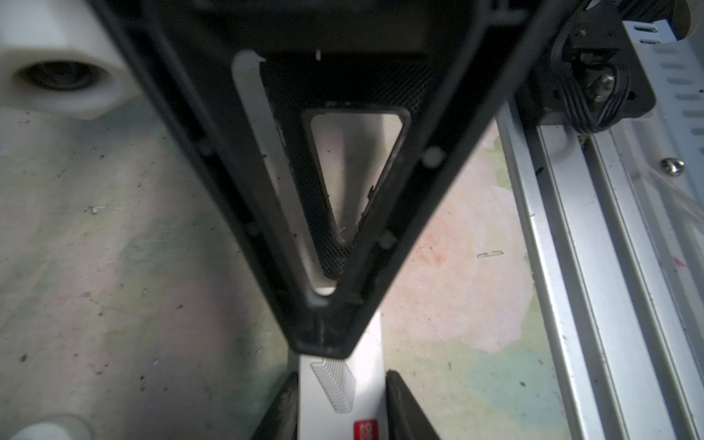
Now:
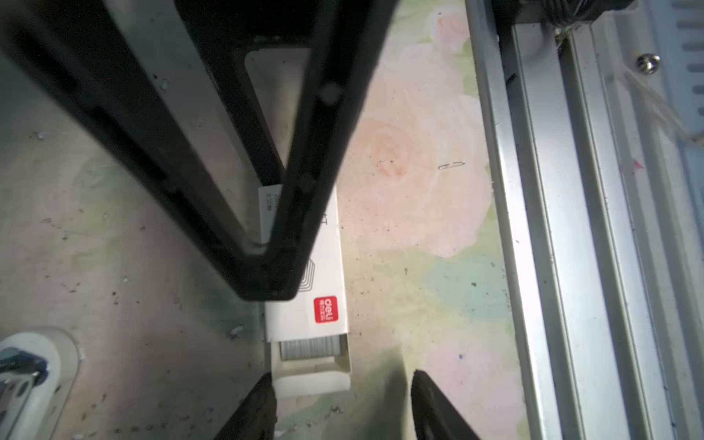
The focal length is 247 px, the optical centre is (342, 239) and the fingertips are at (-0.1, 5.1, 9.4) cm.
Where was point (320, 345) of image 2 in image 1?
out of view
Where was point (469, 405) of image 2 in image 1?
out of view
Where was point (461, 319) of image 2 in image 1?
[512, 425]
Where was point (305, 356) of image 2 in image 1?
out of view
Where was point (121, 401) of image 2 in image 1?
out of view
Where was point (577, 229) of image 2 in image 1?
[625, 326]
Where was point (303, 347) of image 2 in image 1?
out of view
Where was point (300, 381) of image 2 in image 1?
out of view
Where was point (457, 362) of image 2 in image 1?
out of view
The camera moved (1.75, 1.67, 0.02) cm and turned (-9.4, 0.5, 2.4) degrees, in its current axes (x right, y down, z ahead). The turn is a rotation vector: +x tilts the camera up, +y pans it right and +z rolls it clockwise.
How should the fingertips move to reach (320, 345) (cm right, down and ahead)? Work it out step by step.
In image 1: out of view, so can't triangulate
Depth by eye ≈ 9.0 cm
Right of the camera ≈ -0.8 cm
Down from the camera ≈ 3.6 cm
Offset = (right, down, depth) - fingertips = (-0.8, 3.6, 9.0) - (-0.1, 5.1, 9.4) = (-0.7, -1.5, -0.4) cm
Between the fingers? maybe
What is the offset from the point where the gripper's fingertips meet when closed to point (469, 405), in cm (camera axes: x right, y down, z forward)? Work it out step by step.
In image 1: out of view, so can't triangulate
Depth by eye ≈ 10.5 cm
Right of the camera ≈ 5.4 cm
Down from the camera ≈ 6.6 cm
Offset = (right, down, depth) - fingertips = (5.4, 6.6, 10.5) - (-0.1, 5.1, 9.4) = (5.5, 1.5, 1.1) cm
Between the fingers? no
